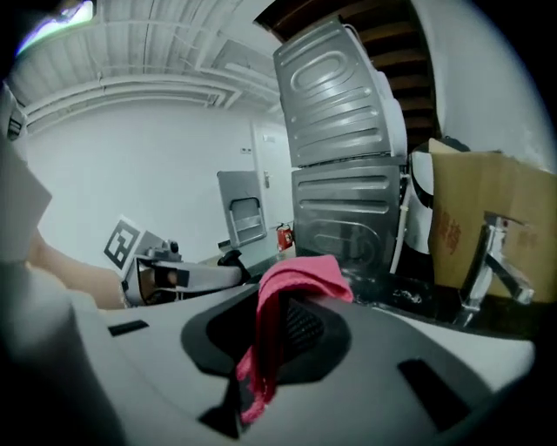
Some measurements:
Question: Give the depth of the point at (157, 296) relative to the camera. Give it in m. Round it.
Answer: 0.12 m

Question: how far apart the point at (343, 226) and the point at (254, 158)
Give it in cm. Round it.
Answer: 206 cm

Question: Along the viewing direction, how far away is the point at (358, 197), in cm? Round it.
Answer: 46 cm

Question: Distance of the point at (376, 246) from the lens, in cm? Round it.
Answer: 45 cm

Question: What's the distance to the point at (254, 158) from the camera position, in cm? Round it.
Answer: 214 cm

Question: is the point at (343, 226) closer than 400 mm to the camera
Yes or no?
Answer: no

